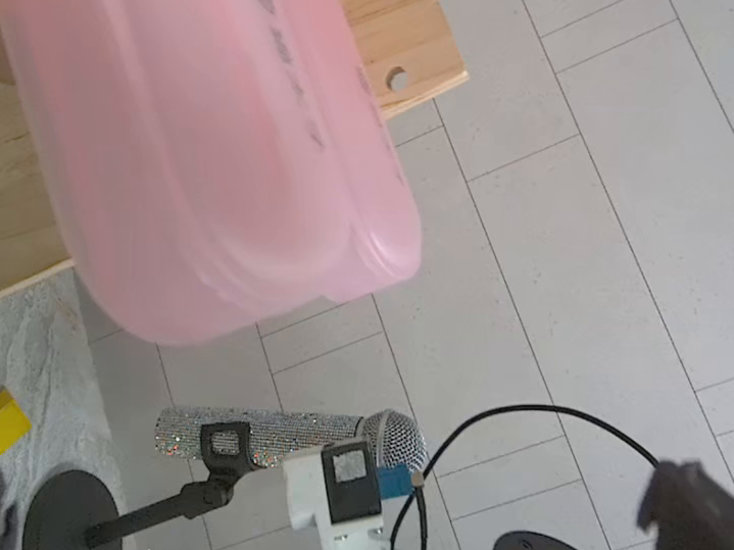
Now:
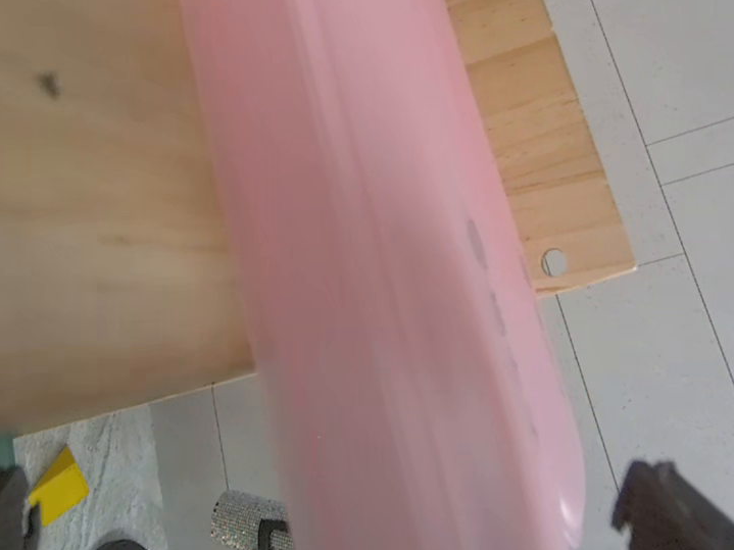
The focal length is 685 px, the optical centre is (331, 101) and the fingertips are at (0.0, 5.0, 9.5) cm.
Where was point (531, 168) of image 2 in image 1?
out of view
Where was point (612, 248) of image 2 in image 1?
[444, 57]
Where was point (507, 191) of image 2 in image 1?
[347, 12]
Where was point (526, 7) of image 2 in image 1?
out of view
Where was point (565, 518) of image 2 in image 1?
[376, 247]
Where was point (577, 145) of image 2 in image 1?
out of view
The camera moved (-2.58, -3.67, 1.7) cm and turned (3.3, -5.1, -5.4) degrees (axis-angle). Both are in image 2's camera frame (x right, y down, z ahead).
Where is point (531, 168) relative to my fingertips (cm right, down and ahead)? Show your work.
In image 1: out of view, so can't triangulate
Estimated depth ≈ 21.2 cm
Right of the camera = (x − centre x) × depth ÷ focal length = (531 − 331) × 21.2 ÷ 685 = 6.2 cm
Down from the camera = (y − centre y) × depth ÷ focal length = (168 − 101) × 21.2 ÷ 685 = 2.1 cm
Offset = (right, down, depth) − fingertips = (6.2, 2.1, 21.2) − (0.0, 5.0, 9.5) = (6.2, -2.9, 11.7) cm
Would closing now pinch that exact spot? no
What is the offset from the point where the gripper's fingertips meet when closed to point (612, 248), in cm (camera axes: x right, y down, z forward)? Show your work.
In image 1: (444, 57)
Lens distortion: small, but non-square pixels can throw off triangulation
Estimated depth ≈ 20.2 cm
Right of the camera ≈ 8.3 cm
Down from the camera ≈ 4.1 cm
Offset = (right, down, depth) − fingertips = (8.3, 4.1, 20.2) − (0.0, 5.0, 9.5) = (8.3, -0.9, 10.7) cm
Would closing now pinch that exact spot? no
